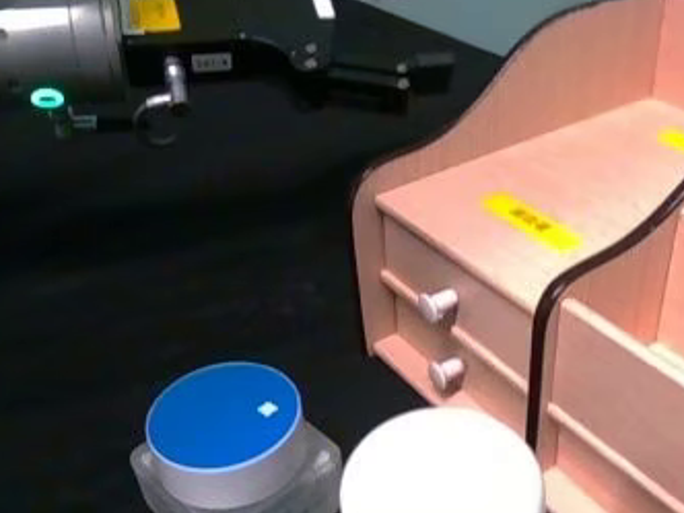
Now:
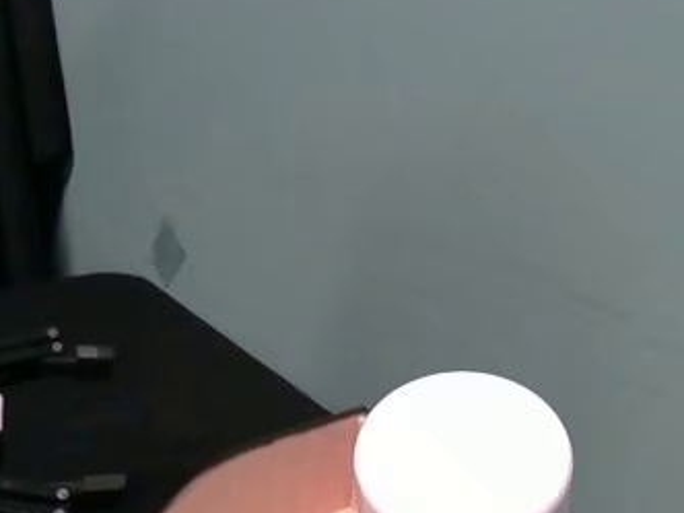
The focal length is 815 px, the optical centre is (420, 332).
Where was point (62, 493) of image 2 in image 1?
[402, 67]
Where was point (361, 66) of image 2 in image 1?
out of view
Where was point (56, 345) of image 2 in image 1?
out of view
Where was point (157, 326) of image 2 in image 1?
[381, 31]
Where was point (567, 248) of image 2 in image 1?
out of view
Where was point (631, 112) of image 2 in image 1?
out of view
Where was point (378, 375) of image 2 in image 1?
hidden
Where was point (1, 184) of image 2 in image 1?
out of view
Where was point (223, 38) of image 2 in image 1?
out of view
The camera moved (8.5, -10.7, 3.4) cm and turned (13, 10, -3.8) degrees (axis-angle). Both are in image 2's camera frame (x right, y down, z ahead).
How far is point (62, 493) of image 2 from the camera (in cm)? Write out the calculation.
In image 1: (402, 67)
Lens distortion: small
With the camera's turn undone = (402, 67) rotated by (-13, -10, 3.8) degrees = (273, 253)
Disparity in y = 253 - 493 = -240 px
Pixels from centre = 253 - 332 = -79 px
Depth = (focal length * move down - pixels from centre * move ahead) / disparity = (815 * (-10.7) - (-79) * 3.4) / (-240) = (-8720.5 - (-268.6)) / (-240) = -8451.9 / (-240) = 35.2 cm
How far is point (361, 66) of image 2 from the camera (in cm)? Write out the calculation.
In image 1: out of view, so can't triangulate
Depth by eye: about 54.6 cm
